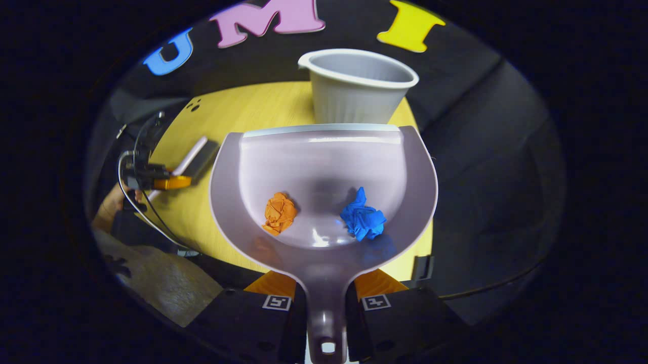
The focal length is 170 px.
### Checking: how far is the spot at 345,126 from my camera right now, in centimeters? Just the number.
15.7

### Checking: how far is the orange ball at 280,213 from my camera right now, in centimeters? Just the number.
15.2

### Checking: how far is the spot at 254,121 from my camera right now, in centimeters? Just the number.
39.7

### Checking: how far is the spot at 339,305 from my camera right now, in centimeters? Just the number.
7.2

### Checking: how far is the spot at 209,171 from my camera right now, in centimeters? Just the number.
33.7

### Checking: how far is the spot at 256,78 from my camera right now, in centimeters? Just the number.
43.6

